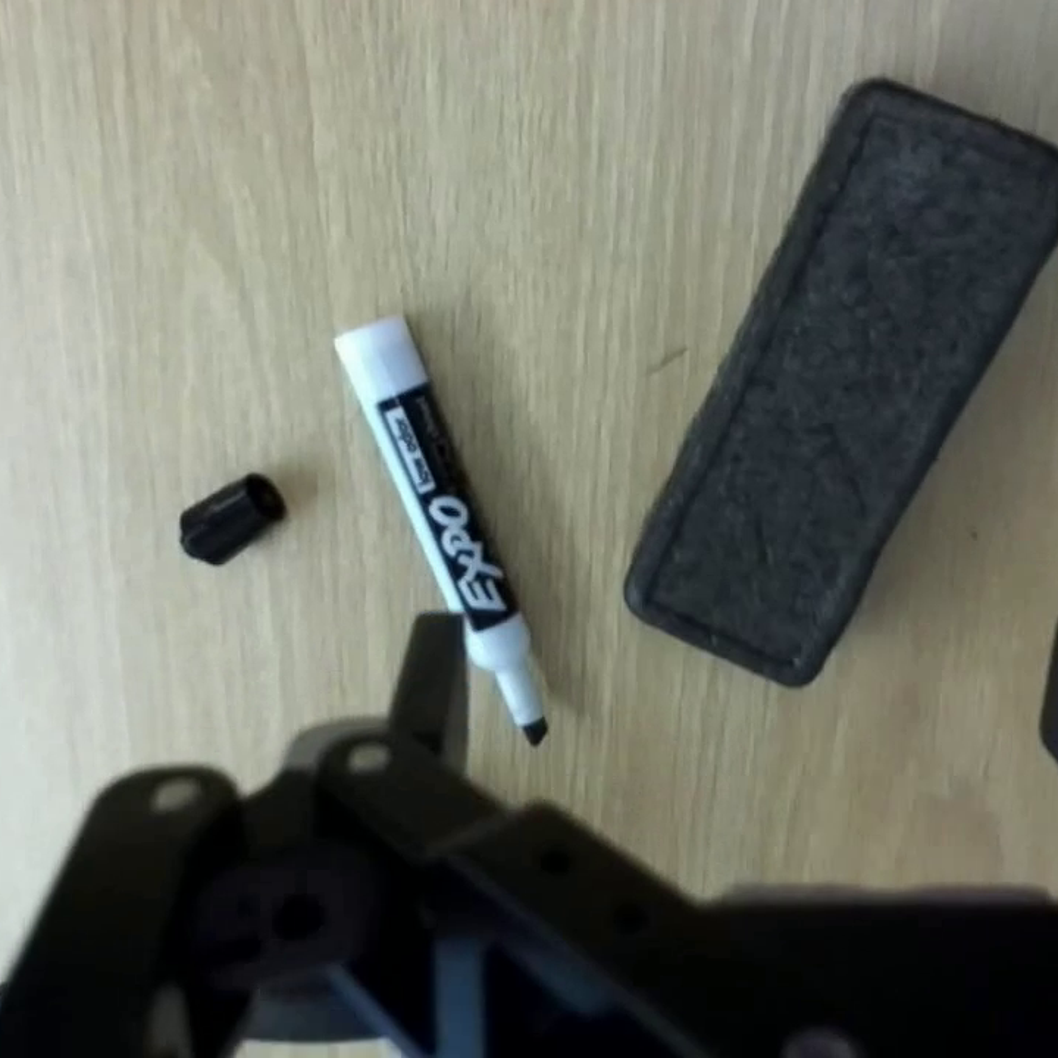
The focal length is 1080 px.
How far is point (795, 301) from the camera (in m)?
0.213
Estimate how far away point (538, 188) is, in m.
0.256
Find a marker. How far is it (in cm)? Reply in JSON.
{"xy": [443, 507], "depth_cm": 26.8}
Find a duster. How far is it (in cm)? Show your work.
Position in the image: (850, 390)
Endpoints: (722, 658), (976, 114)
Apparent size = √((976 − 722)² + (658 − 114)²) = 600 px
Physical size ≈ 11.9 cm
Depth = focal length × physical size ÷ apparent size = 1080 × 11.9 ÷ 600 = 21.4 cm
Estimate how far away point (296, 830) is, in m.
0.111
